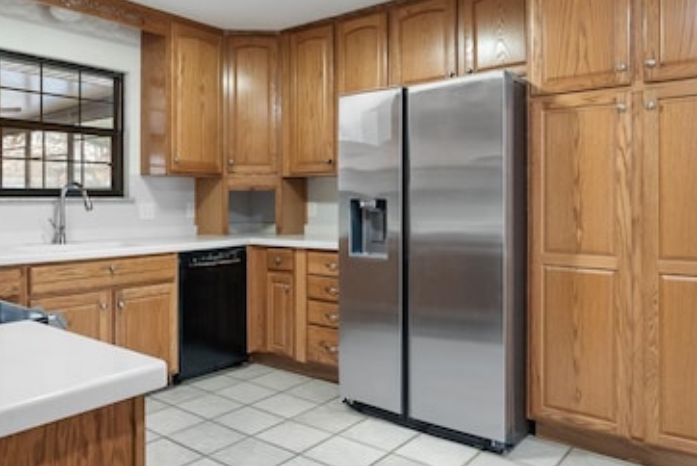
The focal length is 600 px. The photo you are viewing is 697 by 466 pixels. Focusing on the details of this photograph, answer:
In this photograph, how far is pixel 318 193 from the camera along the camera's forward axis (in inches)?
171

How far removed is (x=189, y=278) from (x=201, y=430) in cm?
92

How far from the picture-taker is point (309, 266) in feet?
11.9

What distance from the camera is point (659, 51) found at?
260 cm

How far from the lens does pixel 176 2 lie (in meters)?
3.40

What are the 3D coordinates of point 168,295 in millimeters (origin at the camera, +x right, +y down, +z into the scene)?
(-1024, 354, 3293)

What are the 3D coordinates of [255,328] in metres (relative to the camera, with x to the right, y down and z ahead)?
(-0.61, 0.61, 3.82)

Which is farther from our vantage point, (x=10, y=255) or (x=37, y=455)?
(x=10, y=255)

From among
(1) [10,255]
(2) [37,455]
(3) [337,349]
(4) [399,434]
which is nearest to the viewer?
(2) [37,455]

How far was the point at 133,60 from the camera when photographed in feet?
12.1

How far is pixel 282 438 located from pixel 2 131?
7.33ft

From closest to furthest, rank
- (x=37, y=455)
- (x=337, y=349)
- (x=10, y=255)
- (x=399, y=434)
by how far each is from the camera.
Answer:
(x=37, y=455)
(x=10, y=255)
(x=399, y=434)
(x=337, y=349)

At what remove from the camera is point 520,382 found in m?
2.95

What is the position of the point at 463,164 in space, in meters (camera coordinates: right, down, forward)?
(0.50, -0.31, 2.80)

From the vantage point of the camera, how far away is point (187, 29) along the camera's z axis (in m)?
3.72

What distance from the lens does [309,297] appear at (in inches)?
143

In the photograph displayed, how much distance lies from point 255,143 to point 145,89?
2.71 ft

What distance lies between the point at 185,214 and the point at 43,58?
141cm

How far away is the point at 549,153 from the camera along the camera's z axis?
9.35 ft

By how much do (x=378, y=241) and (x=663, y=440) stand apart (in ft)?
4.69

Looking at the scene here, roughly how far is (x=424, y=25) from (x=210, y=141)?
5.01ft

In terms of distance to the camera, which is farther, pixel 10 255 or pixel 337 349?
pixel 337 349

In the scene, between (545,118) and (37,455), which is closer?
(37,455)
